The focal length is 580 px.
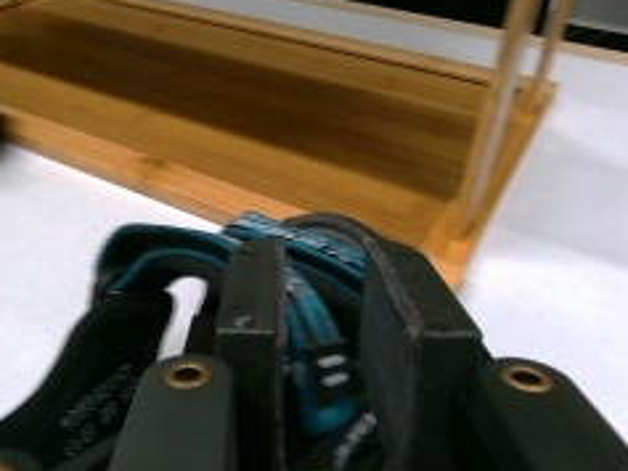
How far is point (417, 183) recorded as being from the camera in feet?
0.983

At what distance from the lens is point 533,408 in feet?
0.211

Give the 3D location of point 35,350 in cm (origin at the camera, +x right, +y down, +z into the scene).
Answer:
(-10.6, 4.4, 21.1)

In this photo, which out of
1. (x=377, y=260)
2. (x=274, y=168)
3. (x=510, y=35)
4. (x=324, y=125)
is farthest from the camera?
(x=324, y=125)

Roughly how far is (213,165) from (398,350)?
0.793ft

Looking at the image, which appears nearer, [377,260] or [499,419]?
[499,419]

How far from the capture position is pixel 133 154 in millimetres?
301

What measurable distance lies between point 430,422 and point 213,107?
31.1 cm

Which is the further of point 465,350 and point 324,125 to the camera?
point 324,125

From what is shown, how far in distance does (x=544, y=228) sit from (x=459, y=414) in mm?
230

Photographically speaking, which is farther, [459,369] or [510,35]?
[510,35]

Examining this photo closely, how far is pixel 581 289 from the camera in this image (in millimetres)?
251

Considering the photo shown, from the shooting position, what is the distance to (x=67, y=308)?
22.8 centimetres

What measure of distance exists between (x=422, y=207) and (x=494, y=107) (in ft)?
0.241

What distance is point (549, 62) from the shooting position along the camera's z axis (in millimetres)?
337

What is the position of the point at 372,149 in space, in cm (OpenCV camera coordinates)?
(3.2, -4.8, 32.4)

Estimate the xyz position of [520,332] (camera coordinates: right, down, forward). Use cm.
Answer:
(8.0, 3.8, 23.2)

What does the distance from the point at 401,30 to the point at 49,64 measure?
277 mm

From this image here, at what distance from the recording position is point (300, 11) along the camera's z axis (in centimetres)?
51.1

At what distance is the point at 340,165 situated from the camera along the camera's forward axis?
31.0cm

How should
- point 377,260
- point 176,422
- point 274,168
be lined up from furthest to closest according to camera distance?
point 274,168 > point 377,260 > point 176,422

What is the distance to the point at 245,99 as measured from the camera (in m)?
0.367

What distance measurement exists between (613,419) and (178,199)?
20.0cm
